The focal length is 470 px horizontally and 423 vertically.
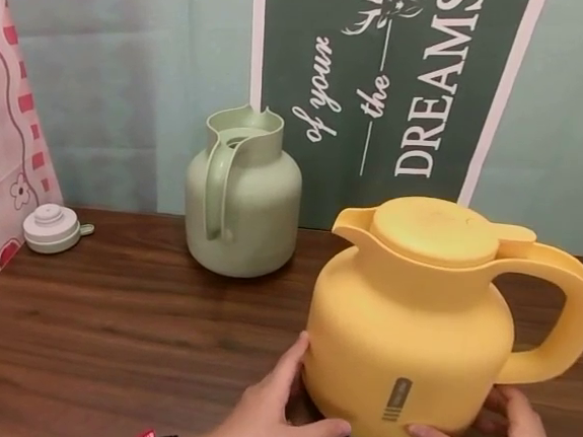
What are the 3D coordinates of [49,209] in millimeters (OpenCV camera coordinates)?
(-372, -10, 667)

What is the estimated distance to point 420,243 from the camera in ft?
1.30

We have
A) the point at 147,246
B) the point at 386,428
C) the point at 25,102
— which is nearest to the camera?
the point at 386,428

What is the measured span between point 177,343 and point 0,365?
0.705 feet

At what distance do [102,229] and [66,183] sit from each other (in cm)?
11.5

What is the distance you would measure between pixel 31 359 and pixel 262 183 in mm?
371

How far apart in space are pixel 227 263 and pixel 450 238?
32.0cm

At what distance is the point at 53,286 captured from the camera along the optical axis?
63.0 centimetres

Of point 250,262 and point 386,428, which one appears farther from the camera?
point 250,262

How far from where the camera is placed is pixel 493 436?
0.52 metres

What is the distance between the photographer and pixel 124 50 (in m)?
0.60

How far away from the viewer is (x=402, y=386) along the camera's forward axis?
0.42 metres

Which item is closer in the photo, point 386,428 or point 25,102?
point 386,428

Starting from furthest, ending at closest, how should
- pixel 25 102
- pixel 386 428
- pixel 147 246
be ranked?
pixel 147 246
pixel 25 102
pixel 386 428

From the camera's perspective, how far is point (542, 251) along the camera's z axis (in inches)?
16.41

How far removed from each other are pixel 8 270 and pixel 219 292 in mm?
326

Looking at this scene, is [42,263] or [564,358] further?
[42,263]

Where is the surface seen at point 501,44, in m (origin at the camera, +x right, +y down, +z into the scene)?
(0.246, -0.235, 0.631)

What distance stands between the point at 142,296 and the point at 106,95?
335mm

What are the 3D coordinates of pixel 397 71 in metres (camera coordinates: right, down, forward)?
(0.134, -0.213, 0.650)

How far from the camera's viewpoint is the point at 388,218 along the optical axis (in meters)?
0.41

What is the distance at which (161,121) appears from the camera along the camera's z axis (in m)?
0.68

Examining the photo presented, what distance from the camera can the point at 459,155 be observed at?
73.3 centimetres
